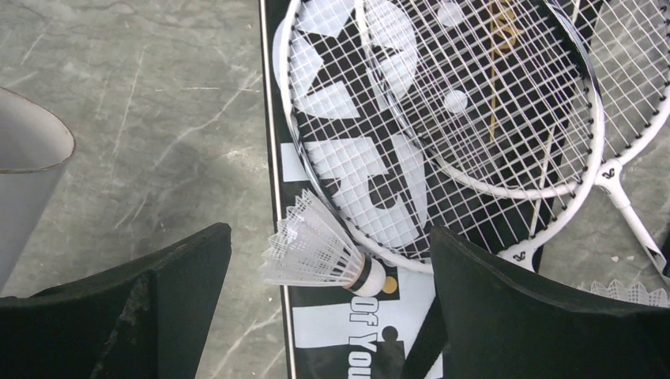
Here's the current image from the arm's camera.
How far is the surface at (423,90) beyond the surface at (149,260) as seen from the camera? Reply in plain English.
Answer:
Around 5.7in deeper.
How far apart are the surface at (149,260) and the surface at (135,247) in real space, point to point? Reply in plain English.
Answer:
Straight line: 7.9in.
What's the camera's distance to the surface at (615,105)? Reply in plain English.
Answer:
Roughly 9.2in.
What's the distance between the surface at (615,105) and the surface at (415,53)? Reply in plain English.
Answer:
Looks like 5.6in.
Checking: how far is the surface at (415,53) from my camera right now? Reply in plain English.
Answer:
Its depth is about 9.6in.
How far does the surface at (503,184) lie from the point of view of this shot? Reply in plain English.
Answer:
Estimated at 9.3in.
